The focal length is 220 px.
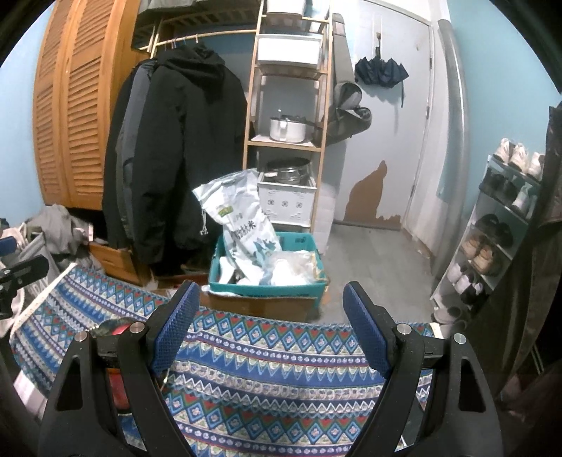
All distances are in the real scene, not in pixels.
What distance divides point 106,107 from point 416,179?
2072 mm

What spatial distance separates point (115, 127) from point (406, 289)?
5.378 ft

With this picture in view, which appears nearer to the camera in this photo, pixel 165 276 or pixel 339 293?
pixel 165 276

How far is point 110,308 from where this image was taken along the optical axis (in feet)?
1.42

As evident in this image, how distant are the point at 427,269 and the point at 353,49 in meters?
1.65

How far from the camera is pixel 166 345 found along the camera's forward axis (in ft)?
0.22

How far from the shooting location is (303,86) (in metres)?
0.89

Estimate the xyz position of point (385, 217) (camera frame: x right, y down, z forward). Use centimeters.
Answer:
(99.3, -8.4, 170.8)

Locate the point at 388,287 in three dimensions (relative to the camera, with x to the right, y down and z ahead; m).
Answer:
(0.691, 0.352, 1.114)

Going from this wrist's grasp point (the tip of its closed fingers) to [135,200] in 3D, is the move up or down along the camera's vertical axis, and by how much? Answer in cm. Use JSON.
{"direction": "up", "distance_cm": 12.1}

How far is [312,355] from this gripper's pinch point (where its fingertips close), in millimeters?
369

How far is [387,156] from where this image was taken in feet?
4.77

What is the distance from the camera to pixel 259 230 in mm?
742

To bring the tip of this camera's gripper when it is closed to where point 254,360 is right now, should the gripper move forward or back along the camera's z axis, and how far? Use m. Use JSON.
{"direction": "forward", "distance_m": 0.254}

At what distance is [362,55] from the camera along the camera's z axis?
3.492 feet

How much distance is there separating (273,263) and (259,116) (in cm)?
72.8

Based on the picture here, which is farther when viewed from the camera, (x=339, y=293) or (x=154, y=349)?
(x=339, y=293)

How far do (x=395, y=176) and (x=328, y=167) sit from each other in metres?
0.84

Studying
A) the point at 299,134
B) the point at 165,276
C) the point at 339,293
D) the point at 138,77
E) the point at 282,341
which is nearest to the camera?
the point at 282,341

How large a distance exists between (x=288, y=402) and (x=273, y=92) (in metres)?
1.16

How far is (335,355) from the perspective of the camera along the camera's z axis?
39.8 centimetres

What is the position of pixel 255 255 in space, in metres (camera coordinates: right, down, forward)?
(-0.050, 0.085, 0.657)

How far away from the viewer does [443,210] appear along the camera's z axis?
1257 millimetres

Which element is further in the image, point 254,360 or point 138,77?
point 138,77

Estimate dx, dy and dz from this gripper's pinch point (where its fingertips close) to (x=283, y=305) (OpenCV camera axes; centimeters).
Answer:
(3.6, 20.5, 51.5)

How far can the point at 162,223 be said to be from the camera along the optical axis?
66.9 centimetres

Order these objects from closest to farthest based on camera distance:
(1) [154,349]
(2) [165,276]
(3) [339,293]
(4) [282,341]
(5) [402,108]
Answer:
(1) [154,349]
(4) [282,341]
(2) [165,276]
(3) [339,293]
(5) [402,108]
